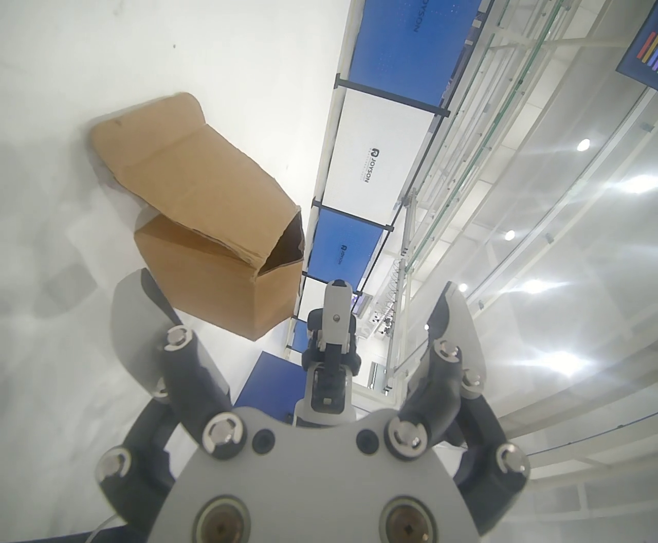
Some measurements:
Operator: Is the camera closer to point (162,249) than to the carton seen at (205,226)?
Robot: no
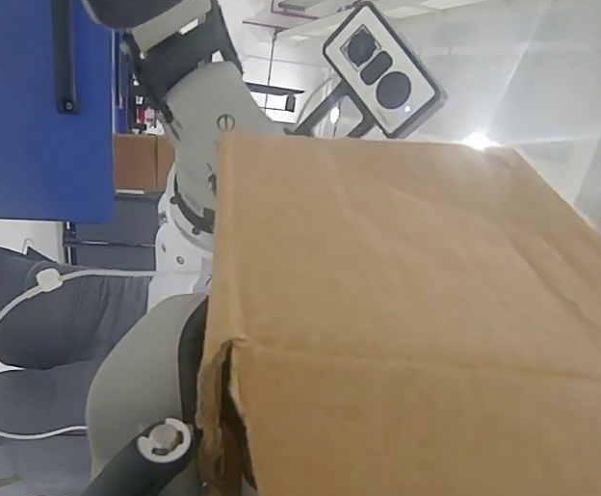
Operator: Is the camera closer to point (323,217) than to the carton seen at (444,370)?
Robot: no
